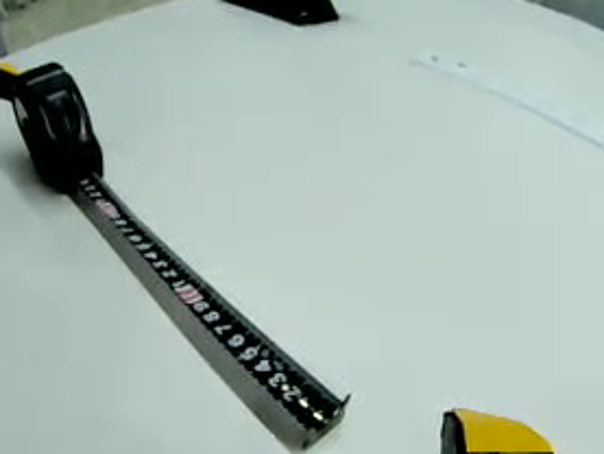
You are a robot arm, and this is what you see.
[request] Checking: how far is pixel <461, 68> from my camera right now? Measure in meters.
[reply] 0.485 m
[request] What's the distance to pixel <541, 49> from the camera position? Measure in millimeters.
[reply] 567 mm
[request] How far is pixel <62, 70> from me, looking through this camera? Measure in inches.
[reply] 11.4 in
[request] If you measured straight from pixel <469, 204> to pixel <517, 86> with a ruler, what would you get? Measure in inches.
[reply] 9.5 in
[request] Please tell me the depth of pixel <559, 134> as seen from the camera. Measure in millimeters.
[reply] 399 mm
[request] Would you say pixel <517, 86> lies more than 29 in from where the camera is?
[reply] no
